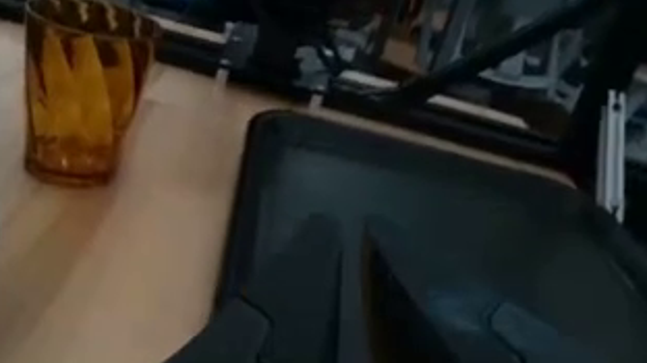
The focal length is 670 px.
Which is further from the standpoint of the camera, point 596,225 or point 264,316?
point 596,225

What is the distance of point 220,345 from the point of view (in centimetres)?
6.5

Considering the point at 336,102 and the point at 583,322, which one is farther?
the point at 336,102

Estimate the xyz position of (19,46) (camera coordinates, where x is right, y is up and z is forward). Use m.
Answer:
(-0.299, 0.132, 0.640)

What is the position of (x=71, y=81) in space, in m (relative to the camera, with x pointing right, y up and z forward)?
(-0.159, 0.063, 0.413)

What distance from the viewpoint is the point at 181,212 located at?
18.16 inches

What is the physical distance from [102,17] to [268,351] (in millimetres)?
453

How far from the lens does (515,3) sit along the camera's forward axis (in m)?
2.80

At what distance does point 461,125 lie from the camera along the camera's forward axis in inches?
31.12

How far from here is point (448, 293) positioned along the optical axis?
78 millimetres

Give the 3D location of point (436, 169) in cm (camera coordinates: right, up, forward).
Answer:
(10.6, 1.3, 64.3)

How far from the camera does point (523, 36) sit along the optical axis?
74.5cm

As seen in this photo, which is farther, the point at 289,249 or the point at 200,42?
the point at 200,42

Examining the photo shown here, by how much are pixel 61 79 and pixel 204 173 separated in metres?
0.15

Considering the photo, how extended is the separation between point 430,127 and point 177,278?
1.483ft

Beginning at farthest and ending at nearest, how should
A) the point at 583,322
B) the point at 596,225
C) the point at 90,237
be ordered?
the point at 596,225 > the point at 583,322 > the point at 90,237

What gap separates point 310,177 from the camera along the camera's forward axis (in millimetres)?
562

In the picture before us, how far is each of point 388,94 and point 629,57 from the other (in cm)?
26.8

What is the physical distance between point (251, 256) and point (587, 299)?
261 mm

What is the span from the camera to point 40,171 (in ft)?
1.46

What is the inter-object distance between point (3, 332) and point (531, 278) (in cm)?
37.1

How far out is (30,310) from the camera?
0.33 metres

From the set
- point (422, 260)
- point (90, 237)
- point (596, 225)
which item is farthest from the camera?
point (596, 225)
